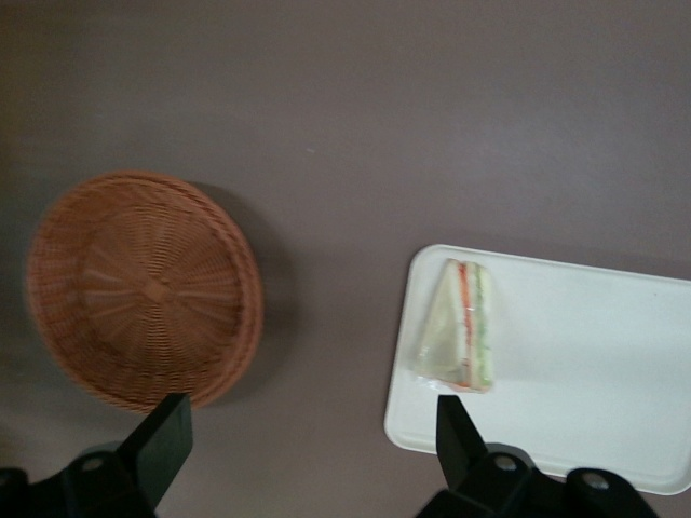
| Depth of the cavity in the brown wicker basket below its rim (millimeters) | 45 |
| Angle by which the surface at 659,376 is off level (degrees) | 0 |
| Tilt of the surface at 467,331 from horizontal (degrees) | 2 |
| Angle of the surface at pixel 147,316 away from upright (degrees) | 89 |
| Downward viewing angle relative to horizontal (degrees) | 79 |
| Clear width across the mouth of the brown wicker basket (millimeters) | 264 |
